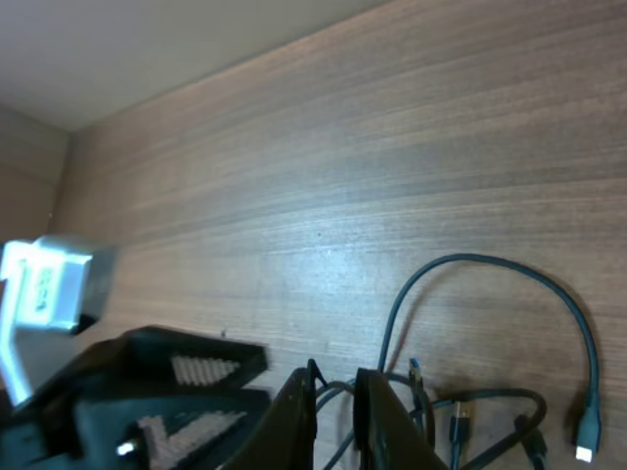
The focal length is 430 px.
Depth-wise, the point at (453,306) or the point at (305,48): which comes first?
the point at (453,306)
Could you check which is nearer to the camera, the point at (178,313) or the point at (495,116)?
the point at (495,116)
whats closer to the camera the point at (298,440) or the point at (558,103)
the point at (298,440)
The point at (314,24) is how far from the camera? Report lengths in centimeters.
52.0 centimetres
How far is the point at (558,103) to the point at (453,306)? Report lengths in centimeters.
18.5 centimetres
